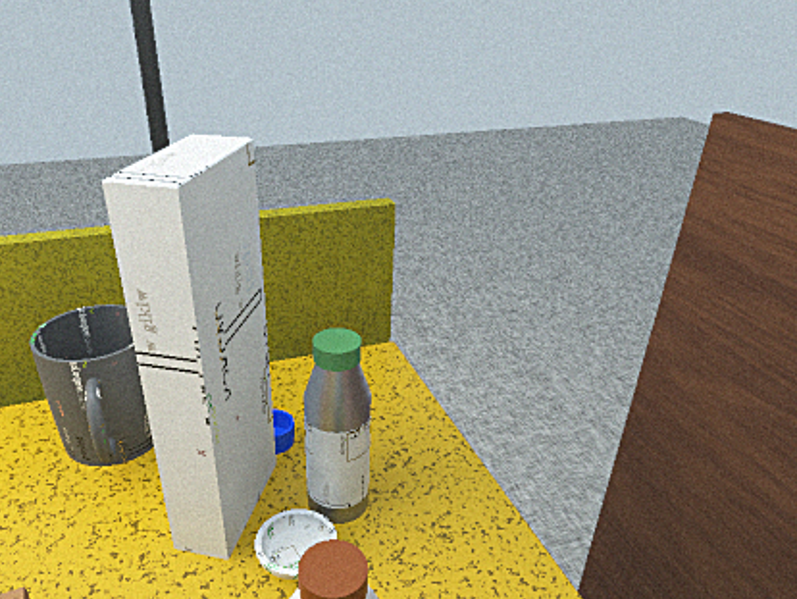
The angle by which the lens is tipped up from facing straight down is 63 deg.
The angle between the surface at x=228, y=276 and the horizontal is 90 deg.
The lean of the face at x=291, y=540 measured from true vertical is 89 deg.
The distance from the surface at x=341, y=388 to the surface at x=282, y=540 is 12 centimeters.
